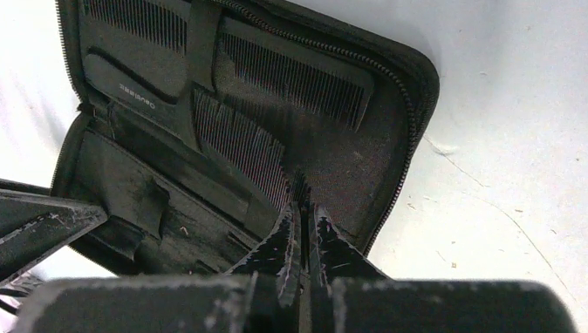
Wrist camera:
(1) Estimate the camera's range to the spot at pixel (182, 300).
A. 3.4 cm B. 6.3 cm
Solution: A. 3.4 cm
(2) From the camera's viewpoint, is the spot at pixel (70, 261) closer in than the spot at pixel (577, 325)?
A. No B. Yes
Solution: A. No
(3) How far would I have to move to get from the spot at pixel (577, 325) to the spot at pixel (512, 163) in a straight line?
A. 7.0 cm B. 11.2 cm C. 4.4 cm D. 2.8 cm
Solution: A. 7.0 cm
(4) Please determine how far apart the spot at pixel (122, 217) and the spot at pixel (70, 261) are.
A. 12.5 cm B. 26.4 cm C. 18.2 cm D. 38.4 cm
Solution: C. 18.2 cm
